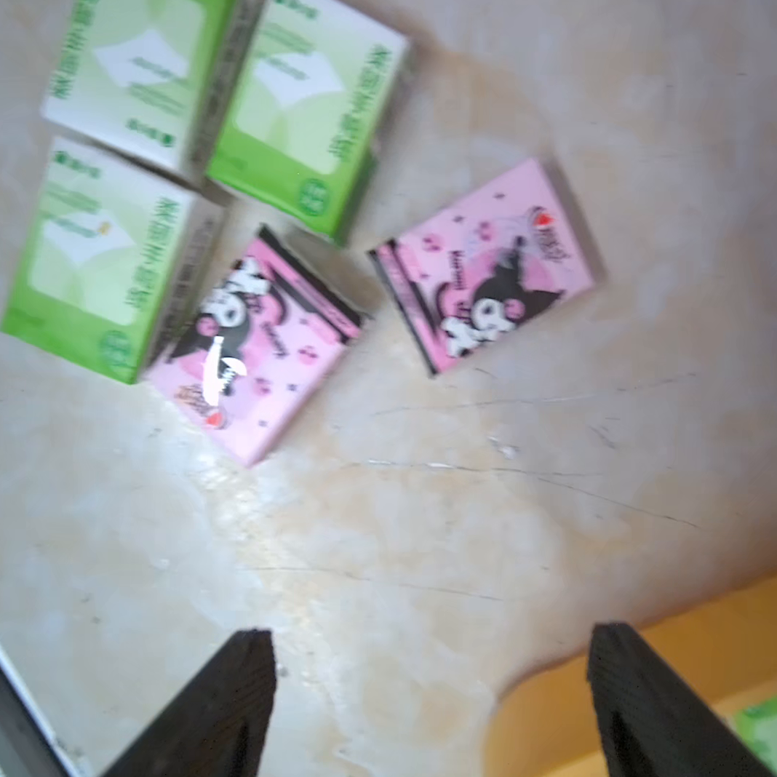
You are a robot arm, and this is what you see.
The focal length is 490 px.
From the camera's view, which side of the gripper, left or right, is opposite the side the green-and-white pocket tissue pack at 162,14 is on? Right.
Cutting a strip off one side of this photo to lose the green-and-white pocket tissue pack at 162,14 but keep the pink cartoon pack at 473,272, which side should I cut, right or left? Left.
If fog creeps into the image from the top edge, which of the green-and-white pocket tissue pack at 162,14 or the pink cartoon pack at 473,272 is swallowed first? The green-and-white pocket tissue pack.
